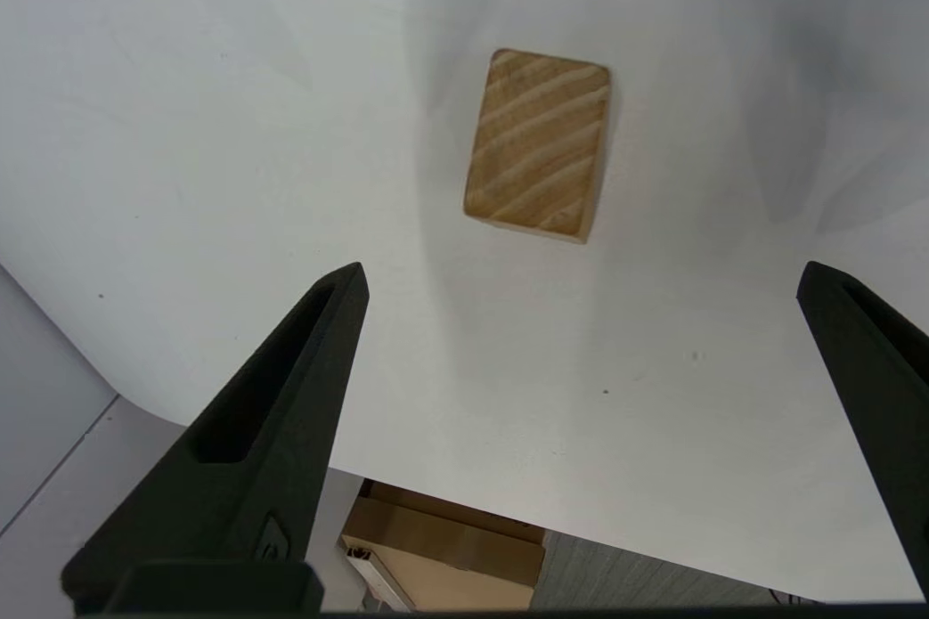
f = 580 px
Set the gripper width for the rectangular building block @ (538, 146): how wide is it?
2.7 cm

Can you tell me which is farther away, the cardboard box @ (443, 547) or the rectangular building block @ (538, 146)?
the cardboard box

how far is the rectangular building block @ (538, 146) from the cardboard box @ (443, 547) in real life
85.5 cm

